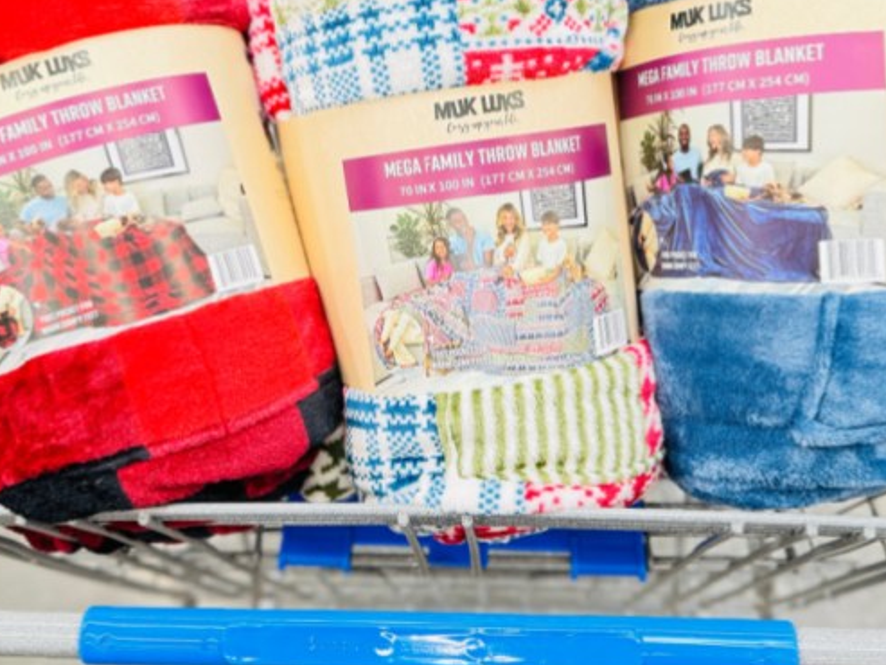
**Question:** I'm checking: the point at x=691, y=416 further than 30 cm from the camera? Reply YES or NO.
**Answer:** YES.

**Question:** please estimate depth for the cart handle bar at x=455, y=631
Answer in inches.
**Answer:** 26.1 in.

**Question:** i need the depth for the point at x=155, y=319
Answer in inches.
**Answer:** 26.5 in.

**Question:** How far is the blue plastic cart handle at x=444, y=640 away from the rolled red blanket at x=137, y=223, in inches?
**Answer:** 9.7 in.

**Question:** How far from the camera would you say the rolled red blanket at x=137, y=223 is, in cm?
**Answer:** 67.4 cm.

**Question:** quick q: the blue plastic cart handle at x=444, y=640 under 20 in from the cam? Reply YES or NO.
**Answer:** NO.

